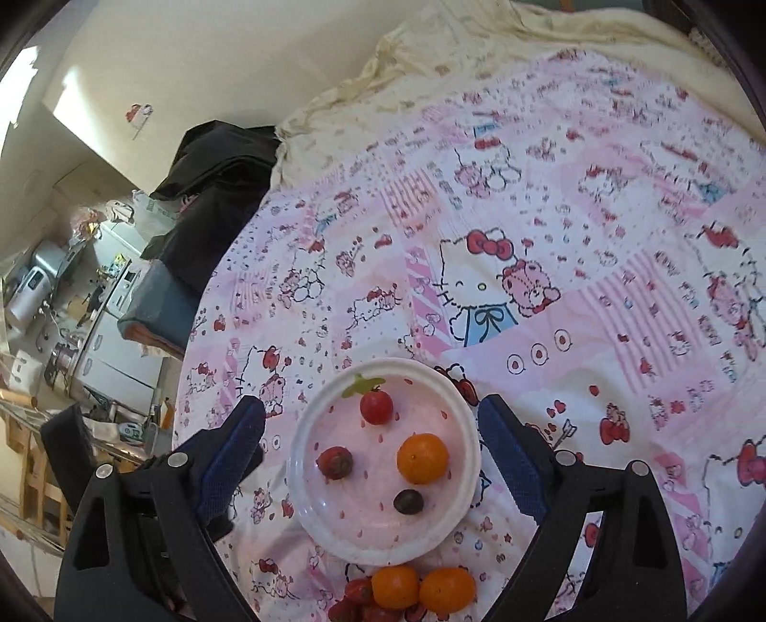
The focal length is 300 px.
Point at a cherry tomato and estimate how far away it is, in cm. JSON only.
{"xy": [376, 405], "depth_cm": 27.0}
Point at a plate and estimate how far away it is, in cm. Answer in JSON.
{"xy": [349, 515], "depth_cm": 24.1}
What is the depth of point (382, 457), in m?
0.262
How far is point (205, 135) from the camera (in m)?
0.942
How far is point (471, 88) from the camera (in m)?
0.540
